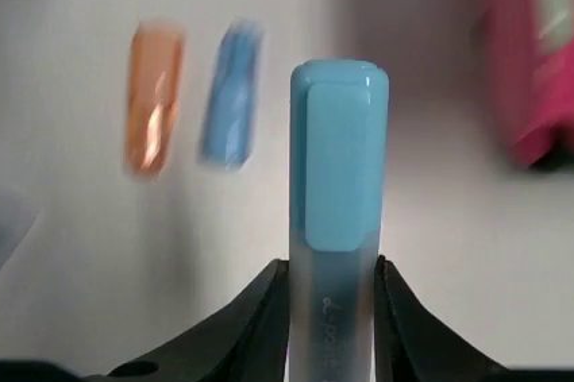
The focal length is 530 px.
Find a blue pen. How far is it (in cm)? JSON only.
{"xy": [338, 122], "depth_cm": 11.9}
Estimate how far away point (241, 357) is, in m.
0.08
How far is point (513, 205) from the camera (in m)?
0.39
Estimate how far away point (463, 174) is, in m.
0.38
